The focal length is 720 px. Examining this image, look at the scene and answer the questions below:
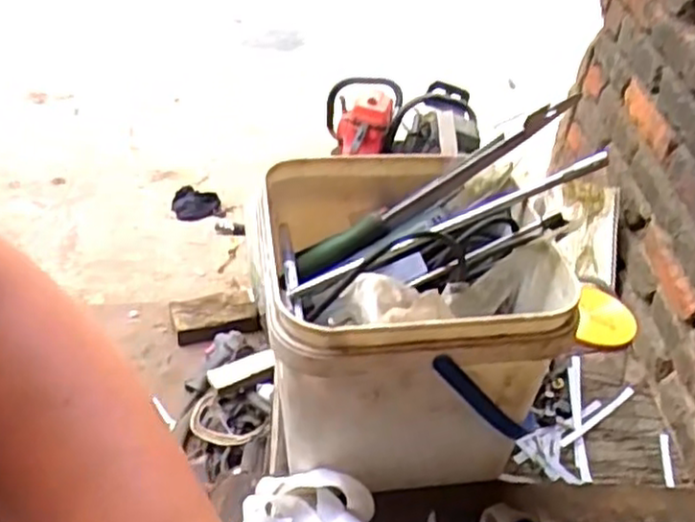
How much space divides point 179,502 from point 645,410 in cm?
52.2

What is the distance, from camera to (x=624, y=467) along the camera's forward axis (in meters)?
0.61

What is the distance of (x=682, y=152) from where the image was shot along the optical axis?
946mm

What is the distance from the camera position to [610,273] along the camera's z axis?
1.16 meters

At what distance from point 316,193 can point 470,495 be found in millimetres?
270

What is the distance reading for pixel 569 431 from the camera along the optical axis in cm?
62.8

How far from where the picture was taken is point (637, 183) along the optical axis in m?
1.07

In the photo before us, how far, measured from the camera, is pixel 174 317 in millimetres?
1825

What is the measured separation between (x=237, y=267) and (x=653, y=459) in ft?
6.27

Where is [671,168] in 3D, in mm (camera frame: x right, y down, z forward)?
(436, -125, 968)

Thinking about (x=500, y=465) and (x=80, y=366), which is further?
(x=500, y=465)

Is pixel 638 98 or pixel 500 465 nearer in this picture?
pixel 500 465

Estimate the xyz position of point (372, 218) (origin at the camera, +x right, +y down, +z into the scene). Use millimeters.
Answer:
(20, -34, 565)

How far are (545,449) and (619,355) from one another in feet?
0.45

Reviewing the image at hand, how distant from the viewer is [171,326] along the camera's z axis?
1807 millimetres

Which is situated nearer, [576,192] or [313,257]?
[313,257]

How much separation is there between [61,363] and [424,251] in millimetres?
331

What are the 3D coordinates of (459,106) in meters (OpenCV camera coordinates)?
(0.290, -0.398, 1.862)

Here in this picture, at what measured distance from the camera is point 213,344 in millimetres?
1791

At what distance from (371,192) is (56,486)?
390 mm

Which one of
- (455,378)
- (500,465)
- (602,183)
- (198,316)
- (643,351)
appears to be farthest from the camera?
(198,316)

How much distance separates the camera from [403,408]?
49.4cm

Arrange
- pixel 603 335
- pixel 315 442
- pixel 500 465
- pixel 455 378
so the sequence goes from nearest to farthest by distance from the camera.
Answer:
pixel 455 378 < pixel 315 442 < pixel 500 465 < pixel 603 335
